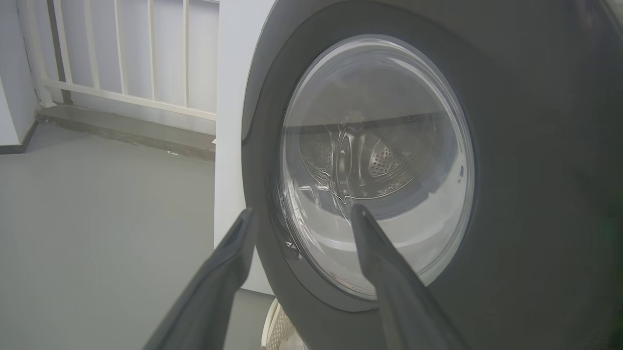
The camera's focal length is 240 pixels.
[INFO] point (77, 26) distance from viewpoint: 106.5 cm.
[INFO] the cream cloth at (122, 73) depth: Cream cloth not found.
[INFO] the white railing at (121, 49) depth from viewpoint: 110.6 cm.
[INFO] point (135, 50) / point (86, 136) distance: 54.5 cm.
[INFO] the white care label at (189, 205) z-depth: White care label not visible.
